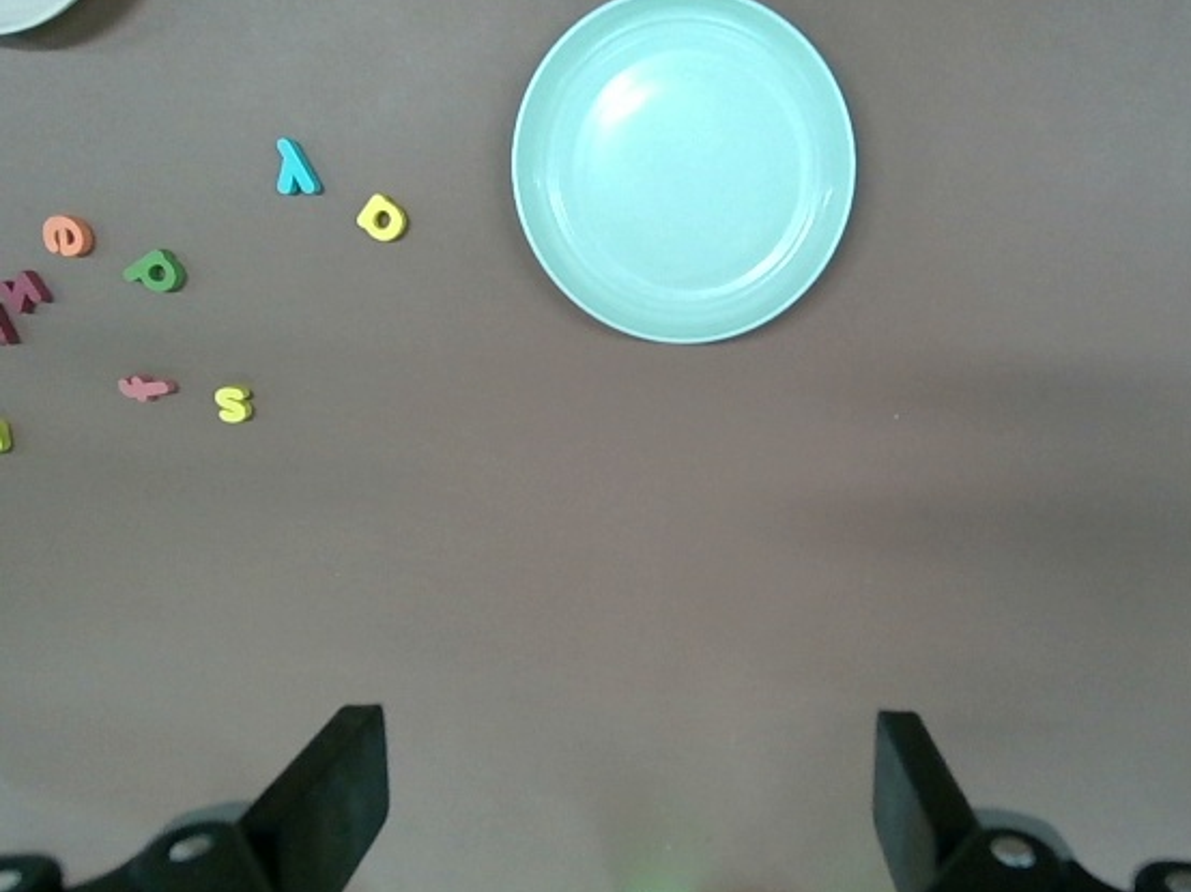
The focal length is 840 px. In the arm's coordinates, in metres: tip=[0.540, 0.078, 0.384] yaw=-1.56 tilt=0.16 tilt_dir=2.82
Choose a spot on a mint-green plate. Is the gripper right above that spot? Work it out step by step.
Mint-green plate: pixel (684, 142)
Going straight down, the gripper lands at: (703, 358)
Gap right in the image ≈ -0.010 m
Gap up in the image ≈ 0.132 m
Image right, in the arm's axes = (cos(yaw), sin(yaw)) = (cos(-1.56), sin(-1.56)) = (0.011, -1.000)
Image up, in the arm's axes = (-sin(yaw), cos(yaw)) = (1.000, 0.011)
Move = gap right × image right + gap up × image up = -0.010 × (0.011, -1.000) + 0.132 × (1.000, 0.011) = (0.132, 0.011) m
Target = tip + move = (0.540, 0.078) + (0.132, 0.011) = (0.672, 0.089) m
Distance to move = √(0.132² + 0.011²) = 0.132 m
Lined up (within 0.02 m)? 0.132 ≥ 0.02, so no
